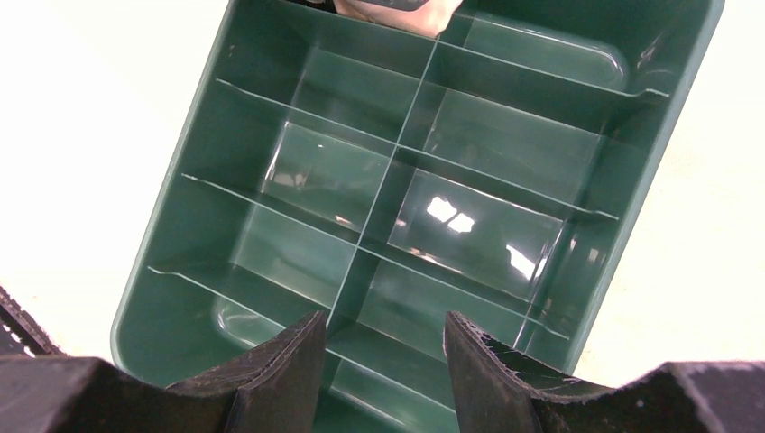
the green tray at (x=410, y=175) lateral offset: 2 centimetres to the right
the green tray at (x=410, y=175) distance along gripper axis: 14 centimetres
